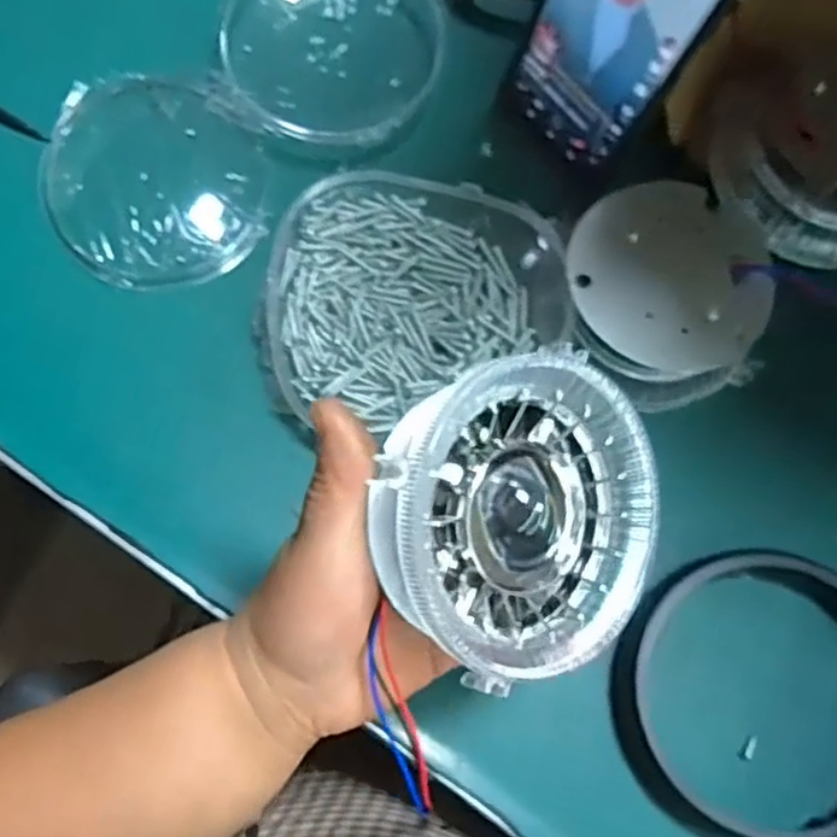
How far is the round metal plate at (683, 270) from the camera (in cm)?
39.0
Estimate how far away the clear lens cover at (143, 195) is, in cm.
42.9
